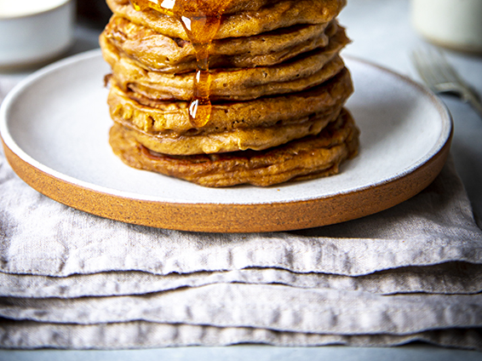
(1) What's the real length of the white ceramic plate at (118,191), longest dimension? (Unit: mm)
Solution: 210mm.
